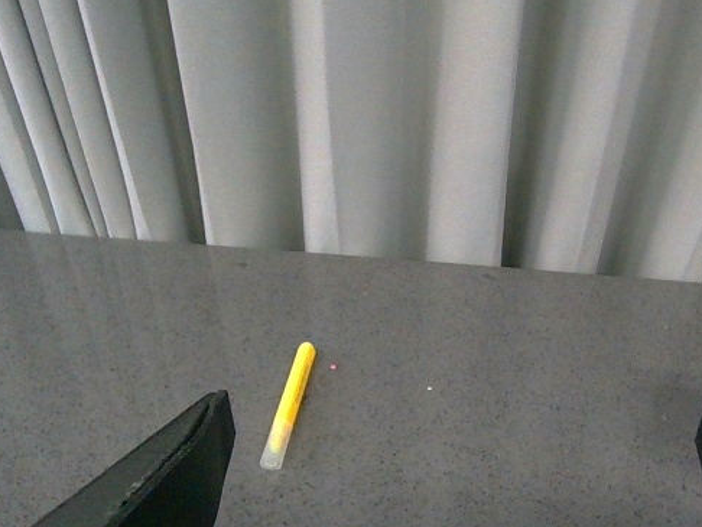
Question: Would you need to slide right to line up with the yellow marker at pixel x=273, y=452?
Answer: No.

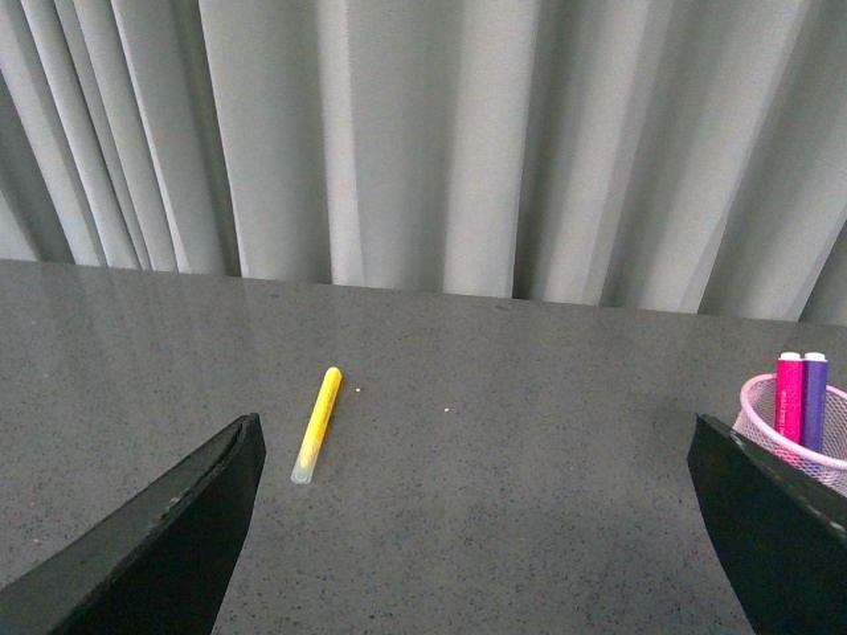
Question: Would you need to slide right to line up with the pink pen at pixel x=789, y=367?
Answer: Yes.

